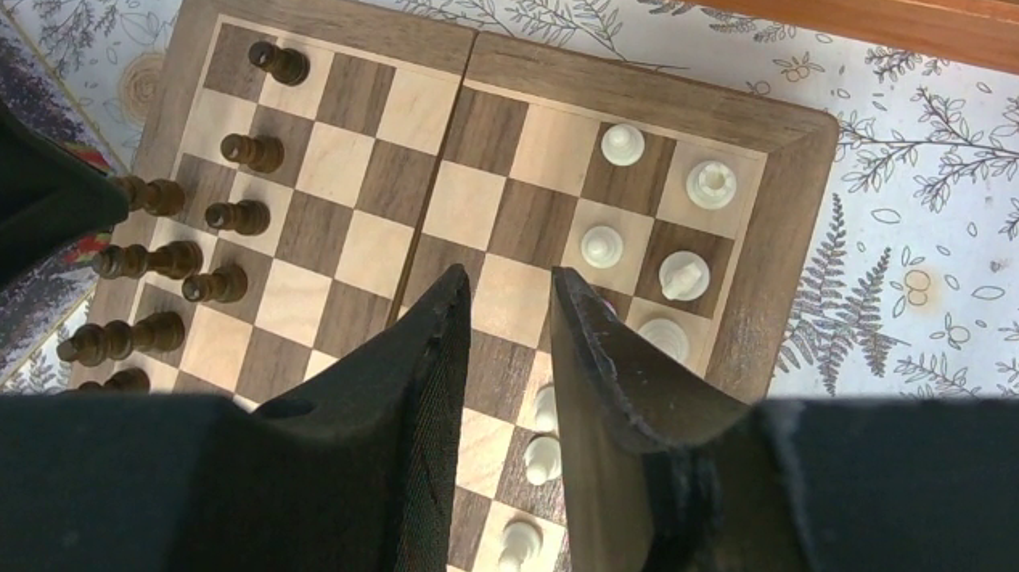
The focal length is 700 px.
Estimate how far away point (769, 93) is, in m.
0.279
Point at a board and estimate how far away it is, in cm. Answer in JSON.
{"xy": [444, 171], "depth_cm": 28.1}
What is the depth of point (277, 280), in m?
0.295
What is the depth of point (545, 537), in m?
0.263
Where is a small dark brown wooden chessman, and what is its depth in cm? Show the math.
Position in the image: (179, 259)
Opposite edges: (95, 260), (201, 260)
Span in pixels = 201 - 95 = 106 px
Real span ≈ 4.5 cm
Distance from the camera = focal length * real span / span in pixels = 700 * 4.5 / 106 = 29.7 cm
